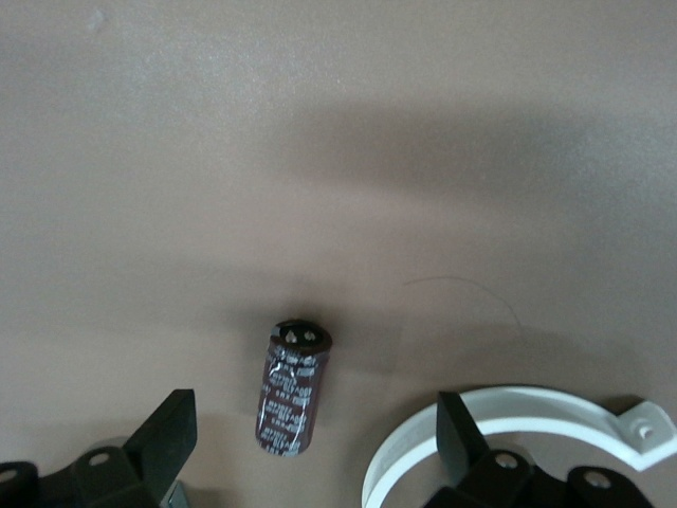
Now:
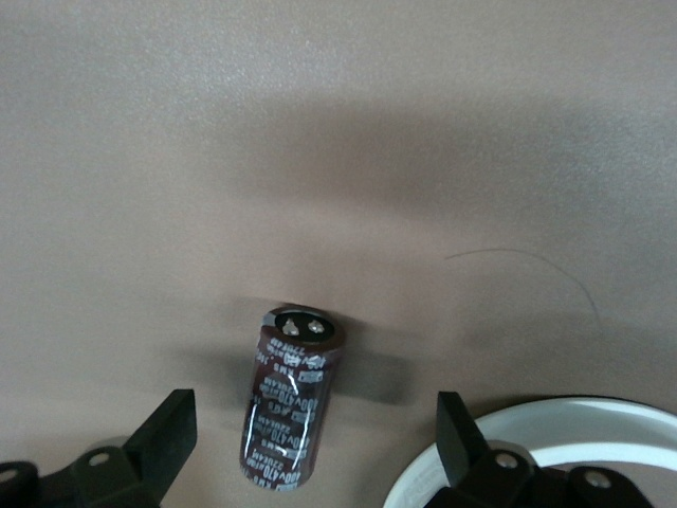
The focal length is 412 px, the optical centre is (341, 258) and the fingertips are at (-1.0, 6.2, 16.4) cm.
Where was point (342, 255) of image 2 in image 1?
[328, 282]
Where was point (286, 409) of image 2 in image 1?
[289, 395]
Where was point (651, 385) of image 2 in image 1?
[564, 376]
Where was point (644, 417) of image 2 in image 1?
[559, 400]
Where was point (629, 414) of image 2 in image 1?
[548, 398]
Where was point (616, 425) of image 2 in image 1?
[537, 406]
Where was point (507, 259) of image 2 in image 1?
[450, 285]
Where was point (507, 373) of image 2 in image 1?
[455, 367]
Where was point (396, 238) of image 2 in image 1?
[367, 270]
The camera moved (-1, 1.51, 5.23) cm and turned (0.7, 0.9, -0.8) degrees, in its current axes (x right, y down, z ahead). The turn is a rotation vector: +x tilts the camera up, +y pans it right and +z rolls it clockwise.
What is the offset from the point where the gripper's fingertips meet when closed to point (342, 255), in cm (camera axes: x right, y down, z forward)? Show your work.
In image 1: (328, 282)
Lens distortion: small
Corrected for the turn = (328, 282) rotated by (-0.7, -0.9, 0.8) degrees = (321, 287)
Parallax in y = 287 - 255 = 32 px
Pixels from centre = 287 - 258 = 29 px
Depth = (focal length · move down - pixels from centre · move ahead) / parallax = (412 · 1.51 - 29 · 5.23) / 32 = (622.12 - 151.67) / 32 = 470.45 / 32 = 14.7 cm
Right of the camera = (x - centre x) · depth / focal length = (342 - 341) · 14.7 / 412 = 0.0 cm
Down from the camera = (y - centre y) · depth / focal length = (255 - 258) · 14.7 / 412 = -0.1 cm
From the fingertips = (right, down, depth) - fingertips = (0.0, -0.1, 14.7) - (-1.0, 6.2, 16.4) = (1.0, -6.3, -1.7) cm
Between the fingers? no
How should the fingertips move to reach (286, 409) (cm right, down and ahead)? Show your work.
In image 1: (289, 395)
Lens distortion: small
Corrected for the turn = (289, 395) rotated by (-0.7, -0.9, 0.8) degrees = (280, 400)
Parallax in y = 400 - 409 = -9 px, too small to triangulate
Estimated depth ≈ 13.7 cm
Right of the camera = (x - centre x) · depth / focal length = (286 - 341) · 13.7 / 412 = -1.8 cm
Down from the camera = (y - centre y) · depth / focal length = (409 - 258) · 13.7 / 412 = 5.0 cm
From the fingertips = (right, down, depth) - fingertips = (-1.8, 5.0, 13.7) - (-1.0, 6.2, 16.4) = (-0.8, -1.2, -2.7) cm
Between the fingers? maybe
